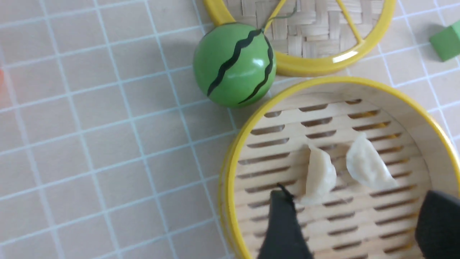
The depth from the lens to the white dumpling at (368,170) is 29 cm.
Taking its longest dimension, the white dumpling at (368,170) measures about 5 cm.
